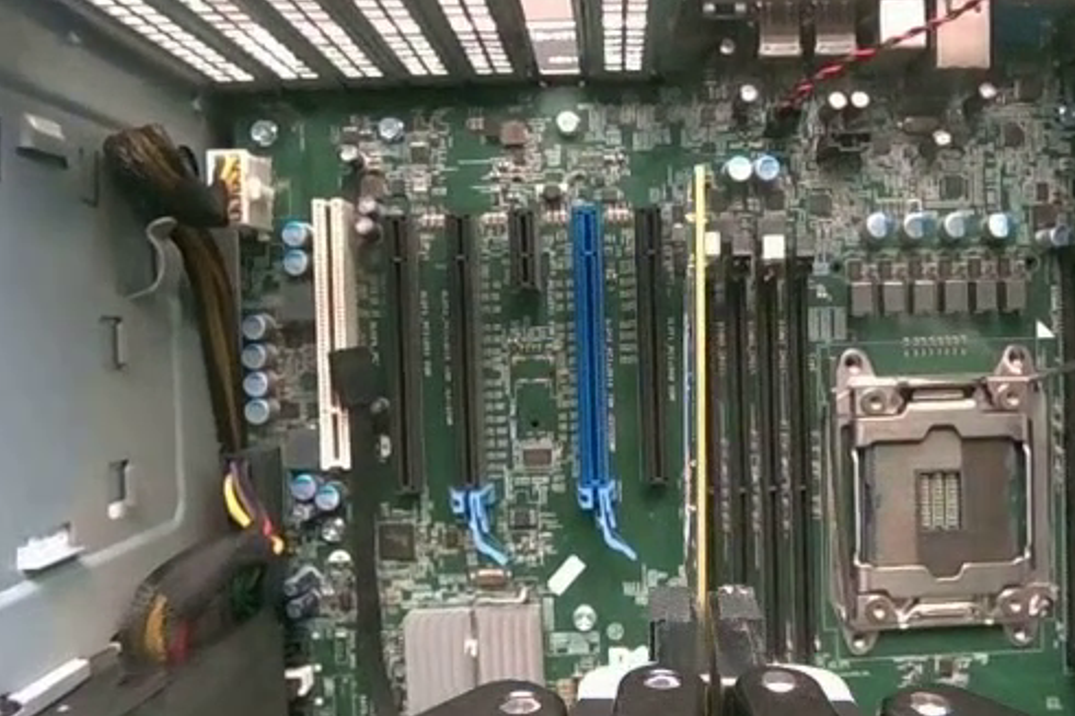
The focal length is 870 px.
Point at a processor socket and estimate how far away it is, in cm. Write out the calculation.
Pixel: (942, 458)
Edges: (936, 377), (943, 624)
Size in pixels = √((943 - 936)² + (624 - 377)²) = 247 px
Actual size ≈ 8.4 cm
Depth = focal length × actual size / size in pixels = 870 × 8.4 / 247 = 29.6 cm
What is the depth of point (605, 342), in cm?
29.0
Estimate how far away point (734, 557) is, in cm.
29.0
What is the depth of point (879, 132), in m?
0.293
